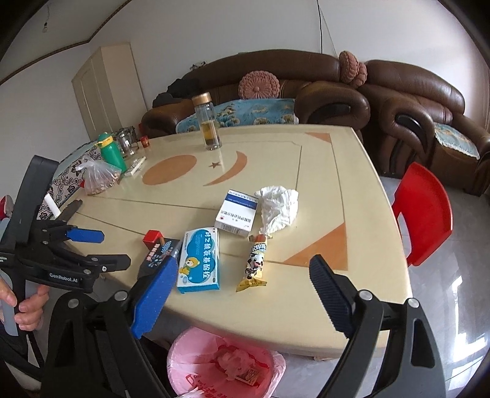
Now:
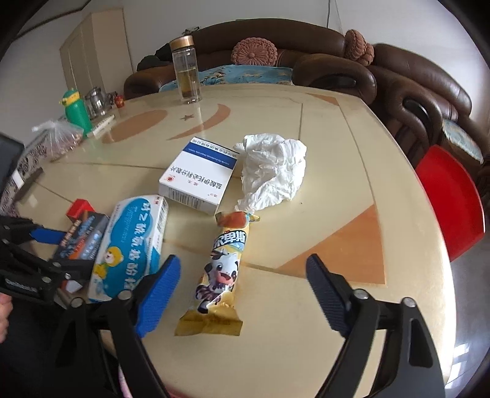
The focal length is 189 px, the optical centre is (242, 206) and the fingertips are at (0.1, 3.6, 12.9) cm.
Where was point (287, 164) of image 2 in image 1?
[286, 206]
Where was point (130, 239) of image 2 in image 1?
[202, 252]
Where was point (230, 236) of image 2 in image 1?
[258, 246]
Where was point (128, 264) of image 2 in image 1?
[203, 265]
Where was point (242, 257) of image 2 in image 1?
[264, 256]
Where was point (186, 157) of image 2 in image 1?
[228, 204]
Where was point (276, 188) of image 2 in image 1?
[281, 220]
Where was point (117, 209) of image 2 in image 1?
[187, 236]
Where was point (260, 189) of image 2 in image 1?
[272, 221]
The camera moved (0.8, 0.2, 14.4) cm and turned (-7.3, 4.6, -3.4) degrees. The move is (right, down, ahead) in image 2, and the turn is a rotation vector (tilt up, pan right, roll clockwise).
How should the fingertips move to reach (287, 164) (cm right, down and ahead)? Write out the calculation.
Match in image 1: (286, 206)
Lens distortion: small
With the camera's turn undone = (286, 206) rotated by (7.3, -4.6, 3.4) degrees = (271, 184)
Shift in y = 184 - 164 = 20 px
Pixels from centre = 184 - 206 = -22 px
Depth = (focal length * move down - pixels from centre * move ahead) / shift = (189 * 0.2 - (-22) * 14.4) / 20 = (37.8 - (-316.8)) / 20 = 354.6 / 20 = 17.7 cm
Right of the camera: about 4.3 cm
Down from the camera: about -4.1 cm
Offset = (right, down, depth) - fingertips = (4.3, -4.1, 17.7) - (0.1, 3.6, 12.9) = (4.2, -7.7, 4.8) cm
Between the fingers? no
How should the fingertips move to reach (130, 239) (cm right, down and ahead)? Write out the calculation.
Match in image 1: (202, 252)
Lens distortion: too large to triangulate
Depth: about 14.0 cm
Right of the camera: about -9.7 cm
Down from the camera: about 2.8 cm
Offset = (right, down, depth) - fingertips = (-9.7, 2.8, 14.0) - (0.1, 3.6, 12.9) = (-9.8, -0.8, 1.1) cm
Between the fingers? no
